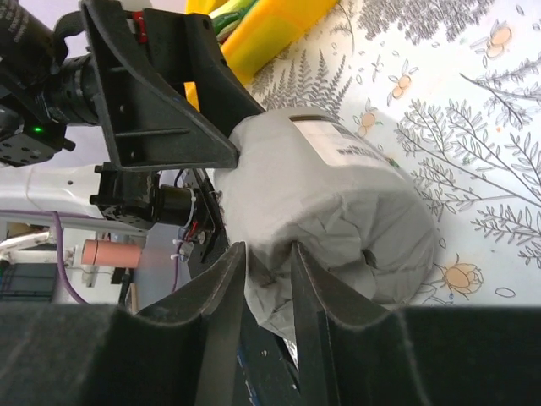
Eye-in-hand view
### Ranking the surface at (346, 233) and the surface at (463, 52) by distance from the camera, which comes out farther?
The surface at (463, 52), by depth.

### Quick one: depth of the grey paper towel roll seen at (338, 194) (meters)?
0.139 m.

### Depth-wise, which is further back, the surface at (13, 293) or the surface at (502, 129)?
The surface at (13, 293) is the farther one.

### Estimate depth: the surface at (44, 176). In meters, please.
I'd say 0.433 m.

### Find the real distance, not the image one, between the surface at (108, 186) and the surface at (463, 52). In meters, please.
approx 0.424 m

